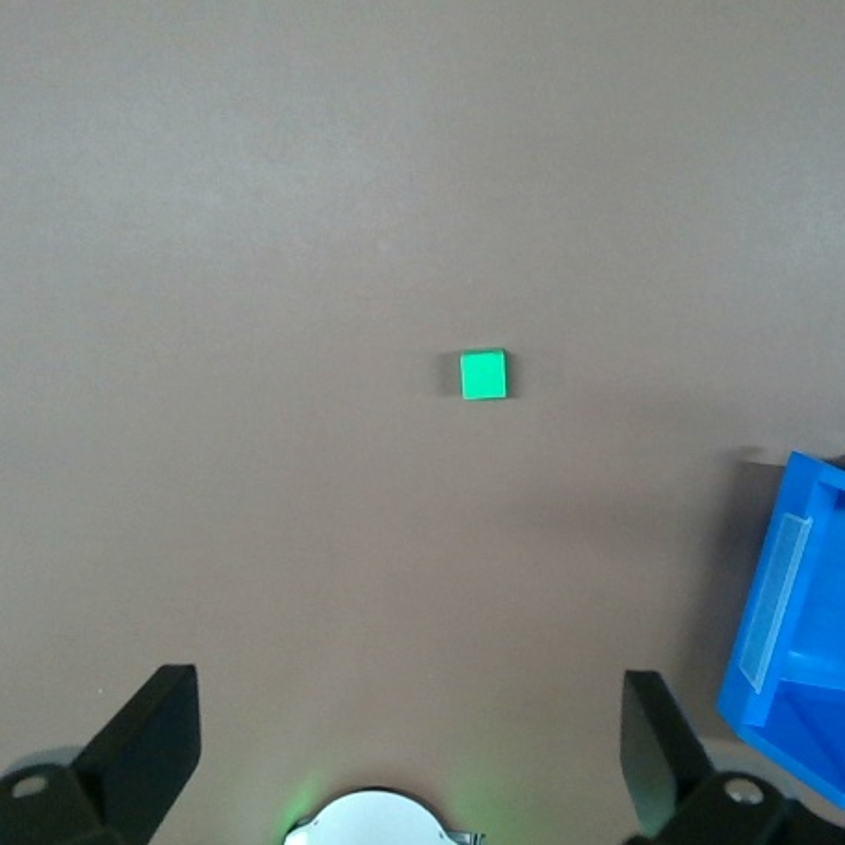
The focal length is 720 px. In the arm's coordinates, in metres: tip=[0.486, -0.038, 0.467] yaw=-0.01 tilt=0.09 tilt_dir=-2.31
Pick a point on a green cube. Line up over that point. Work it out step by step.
Green cube: at (483, 374)
Going straight down, the gripper lands at: (476, 434)
Offset right in the picture ≈ 0.008 m
Offset up in the picture ≈ 0.053 m
Picture right, in the arm's axes = (cos(yaw), sin(yaw)) = (cos(-0.01), sin(-0.01)) = (1.000, -0.010)
Picture up, in the arm's axes = (-sin(yaw), cos(yaw)) = (0.010, 1.000)
Move = offset right × picture right + offset up × picture up = 0.008 × (1.000, -0.010) + 0.053 × (0.010, 1.000) = (0.009, 0.053) m
Target = tip + move = (0.486, -0.038) + (0.009, 0.053) = (0.495, 0.015) m
Distance to move = √(0.009² + 0.053²) = 0.054 m
Lined up already (within 0.02 m)? 0.054 ≥ 0.02, so no
